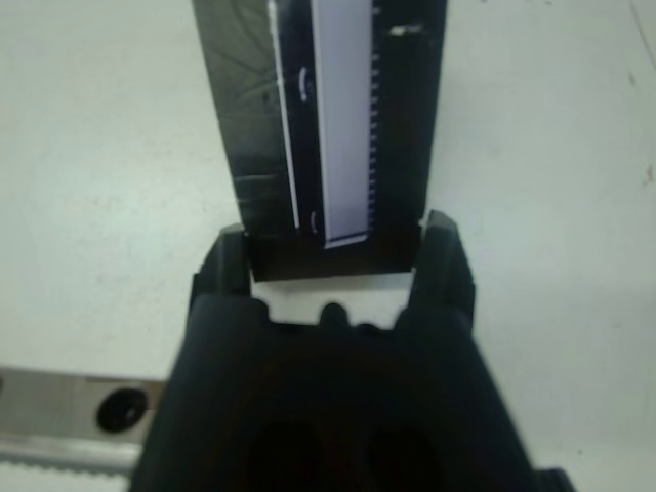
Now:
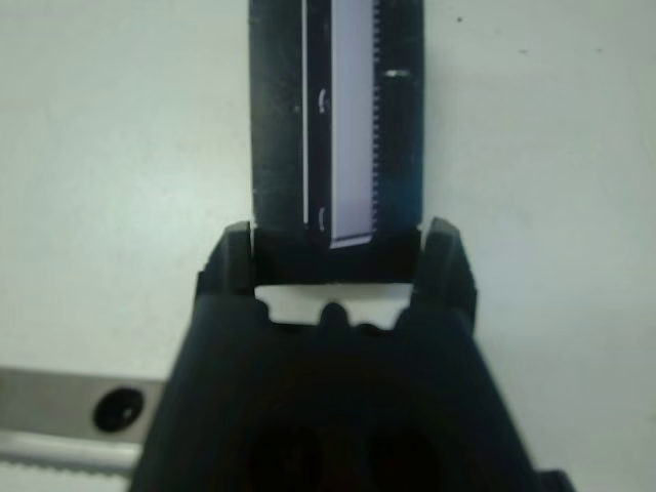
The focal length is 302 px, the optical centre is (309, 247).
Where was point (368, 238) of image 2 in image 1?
moved
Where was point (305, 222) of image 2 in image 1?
moved
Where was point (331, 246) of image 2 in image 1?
moved
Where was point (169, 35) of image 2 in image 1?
out of view
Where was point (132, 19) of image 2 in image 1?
out of view
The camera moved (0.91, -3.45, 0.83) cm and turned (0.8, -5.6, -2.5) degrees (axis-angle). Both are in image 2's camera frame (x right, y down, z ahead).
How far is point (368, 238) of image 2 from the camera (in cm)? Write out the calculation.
Same point in image 1: it moved, so can't triangulate
Depth by eye ≈ 9.4 cm
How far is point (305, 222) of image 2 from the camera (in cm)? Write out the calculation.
Same point in image 1: it moved, so can't triangulate
Depth by eye ≈ 9.4 cm
